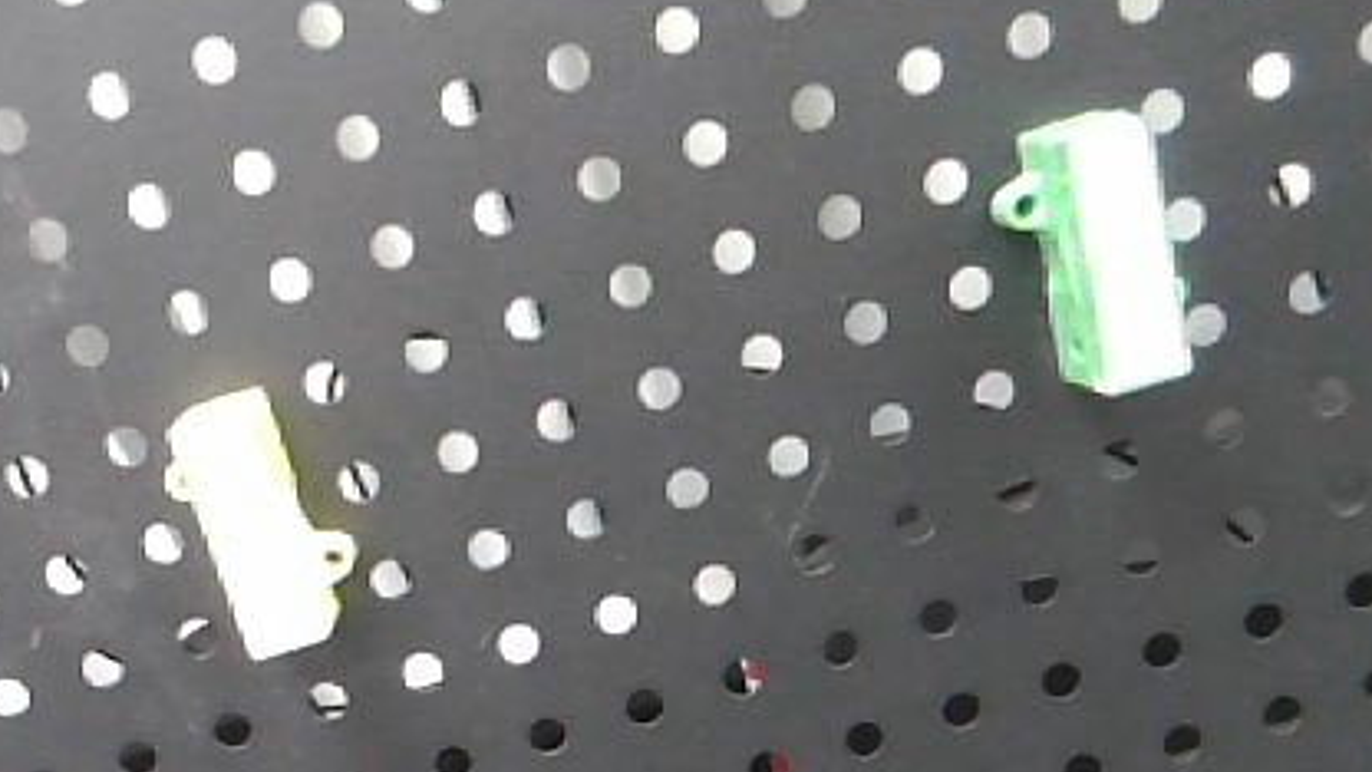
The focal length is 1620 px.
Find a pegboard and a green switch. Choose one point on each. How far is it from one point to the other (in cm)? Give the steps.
Pegboard: at (539, 697), depth ≈ 25.4 cm
Green switch: at (1099, 249), depth ≈ 22.2 cm
Offset across the image ≈ 9.7 cm
Depth offset = 25.4 - 22.2 = 3.2 cm
Straight-line distance = √(offset across the image² + depth offset²) = √(9.7² + 3.2²) = 10.2 cm
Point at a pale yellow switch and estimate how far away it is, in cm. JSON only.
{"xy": [265, 516], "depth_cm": 23.0}
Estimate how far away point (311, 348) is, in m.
0.239
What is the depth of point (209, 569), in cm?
24.8
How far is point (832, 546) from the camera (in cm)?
24.8
